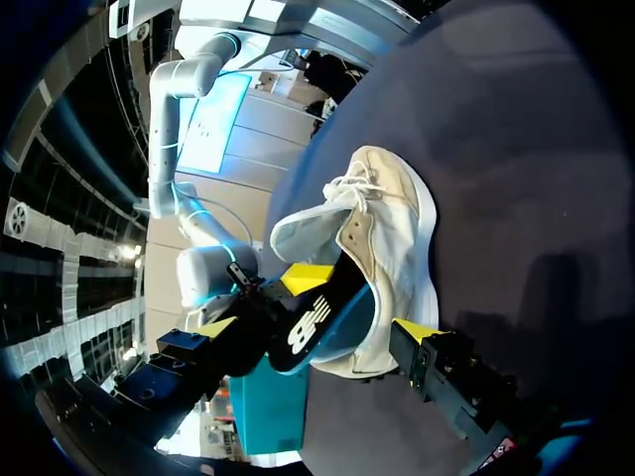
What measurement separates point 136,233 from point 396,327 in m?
6.137

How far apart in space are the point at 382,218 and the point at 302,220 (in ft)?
0.246

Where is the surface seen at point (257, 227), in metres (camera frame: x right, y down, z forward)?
(-0.642, -0.169, 2.247)

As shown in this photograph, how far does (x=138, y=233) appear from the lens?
4.026 metres

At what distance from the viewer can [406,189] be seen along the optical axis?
204mm

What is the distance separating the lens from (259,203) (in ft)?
7.358

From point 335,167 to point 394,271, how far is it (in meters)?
0.355

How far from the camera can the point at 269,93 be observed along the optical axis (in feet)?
8.295

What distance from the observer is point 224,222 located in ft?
6.859

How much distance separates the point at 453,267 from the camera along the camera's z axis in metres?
0.175

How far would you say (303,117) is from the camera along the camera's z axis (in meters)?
2.623

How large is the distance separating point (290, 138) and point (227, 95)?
1.142m

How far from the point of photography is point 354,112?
0.418 meters

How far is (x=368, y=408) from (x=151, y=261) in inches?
95.95

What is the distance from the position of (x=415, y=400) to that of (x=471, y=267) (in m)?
0.156

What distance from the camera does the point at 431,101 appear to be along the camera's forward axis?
216mm

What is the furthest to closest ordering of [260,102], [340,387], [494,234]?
1. [260,102]
2. [340,387]
3. [494,234]

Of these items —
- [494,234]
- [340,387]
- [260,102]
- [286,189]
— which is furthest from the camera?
[260,102]

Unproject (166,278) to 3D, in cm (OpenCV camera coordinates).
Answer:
(-164.7, 38.8, 186.2)

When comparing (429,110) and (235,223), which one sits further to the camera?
(235,223)

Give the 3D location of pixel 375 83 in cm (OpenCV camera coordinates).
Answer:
(13.2, -35.2, 35.1)

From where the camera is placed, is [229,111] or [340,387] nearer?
[340,387]
